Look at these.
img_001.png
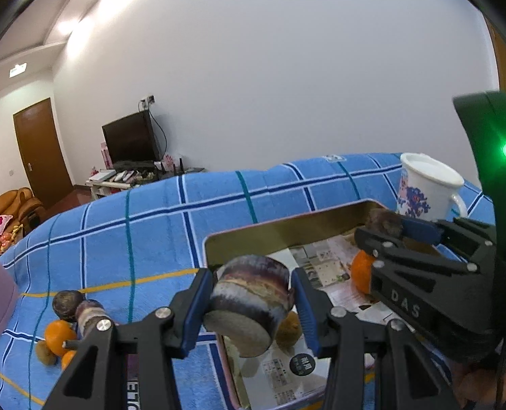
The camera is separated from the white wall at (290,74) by 38.9 inches.
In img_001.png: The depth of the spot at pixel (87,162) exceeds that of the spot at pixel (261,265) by 88.7 inches.
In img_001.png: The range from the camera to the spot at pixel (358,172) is 11.4 inches.
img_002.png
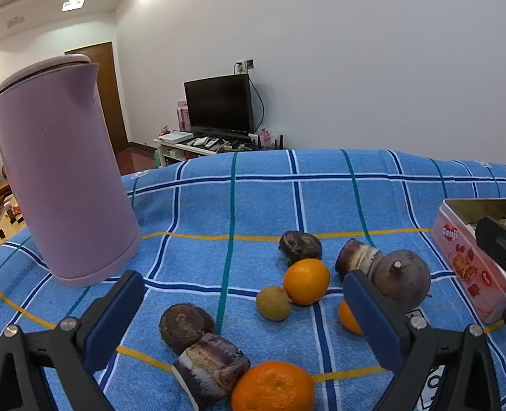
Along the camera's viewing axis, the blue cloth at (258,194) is 11.6 inches out.
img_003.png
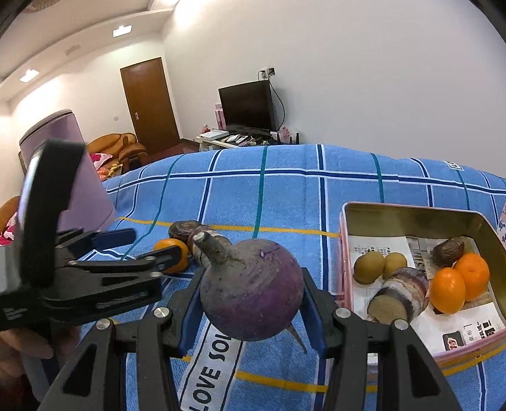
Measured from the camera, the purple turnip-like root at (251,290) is 3.0 inches away.
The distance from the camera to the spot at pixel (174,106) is 150.7 inches.
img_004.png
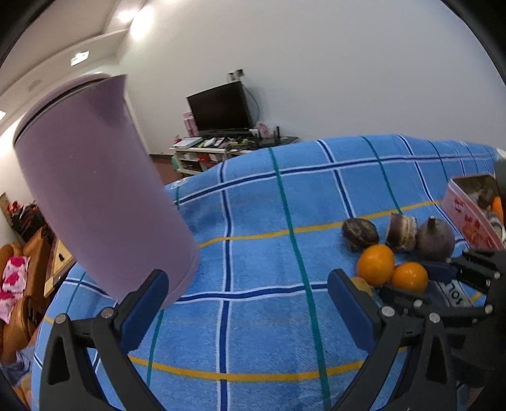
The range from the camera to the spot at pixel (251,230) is 9.4 inches.
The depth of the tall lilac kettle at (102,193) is 4.6 inches.
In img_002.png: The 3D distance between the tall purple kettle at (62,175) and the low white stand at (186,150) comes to 75.3 inches.
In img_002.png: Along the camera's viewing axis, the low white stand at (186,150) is 77.9 inches out.
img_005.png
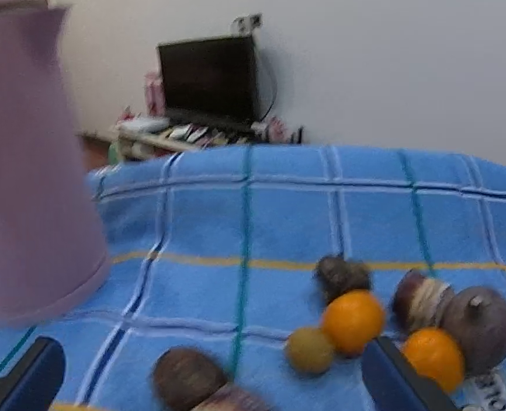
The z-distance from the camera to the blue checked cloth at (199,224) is 12.3 inches.
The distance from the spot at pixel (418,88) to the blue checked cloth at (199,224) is 50.2 inches.
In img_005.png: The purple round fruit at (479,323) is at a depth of 6.4 inches.
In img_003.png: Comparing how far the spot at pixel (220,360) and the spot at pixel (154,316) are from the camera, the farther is the spot at pixel (220,360).
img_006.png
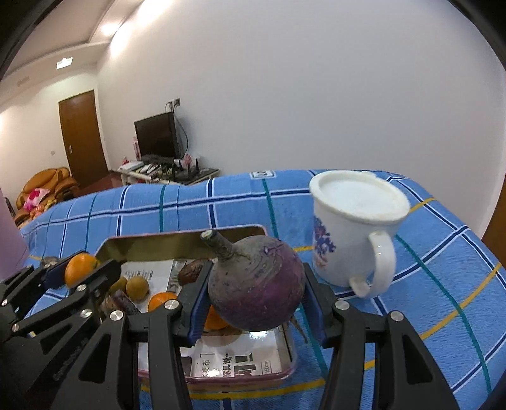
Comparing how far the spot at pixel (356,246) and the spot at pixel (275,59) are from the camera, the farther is the spot at pixel (275,59).
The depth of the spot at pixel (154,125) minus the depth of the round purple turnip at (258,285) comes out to 57.5 inches.
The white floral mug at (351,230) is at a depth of 5.5 inches.
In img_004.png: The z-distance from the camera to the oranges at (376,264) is 5.4 inches.
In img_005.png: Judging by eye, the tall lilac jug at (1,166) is 7.2 inches from the camera.
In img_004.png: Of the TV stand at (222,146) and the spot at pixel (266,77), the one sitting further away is the TV stand at (222,146).
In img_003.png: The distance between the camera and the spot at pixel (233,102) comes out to 73.9 inches.
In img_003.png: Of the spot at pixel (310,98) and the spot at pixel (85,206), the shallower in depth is the spot at pixel (85,206).
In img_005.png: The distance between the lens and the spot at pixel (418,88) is 49.4 inches.
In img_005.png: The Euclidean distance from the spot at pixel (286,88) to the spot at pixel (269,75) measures 4.8 inches.
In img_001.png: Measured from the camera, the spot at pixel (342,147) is 42.2 inches away.
